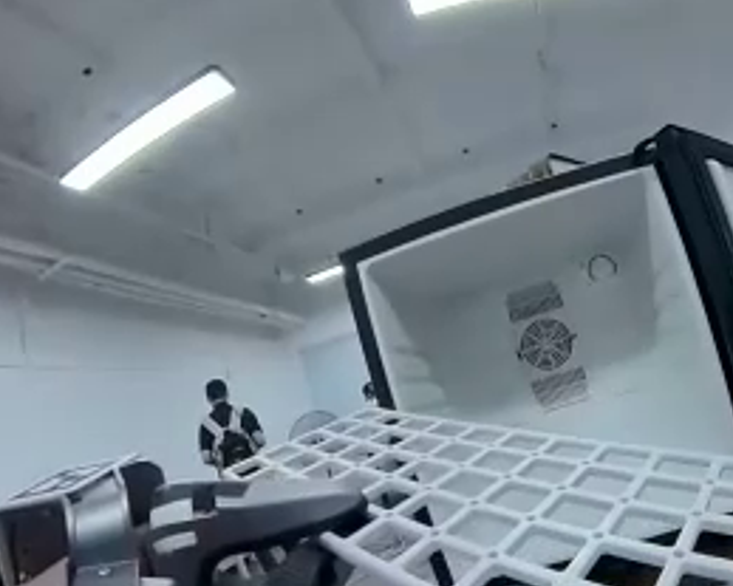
Query: Which is the more distant of the fridge seen at column 558, row 312 and the spot at pixel column 547, row 117?
Result: The spot at pixel column 547, row 117.
Query: Would you say the spot at pixel column 731, row 7 or the spot at pixel column 287, row 318 is farther from the camera?
Result: The spot at pixel column 287, row 318.
Query: Work out how much farther the spot at pixel column 377, row 159 lies from the camera than the spot at pixel column 553, row 400 does.
Result: 3.34 m.
Query: The spot at pixel column 414, row 108 closer than 5 m to the lens? Yes or no?
Result: Yes.
Query: How far away from the viewer does the spot at pixel column 341, row 199 sit?
Result: 4.44 m.
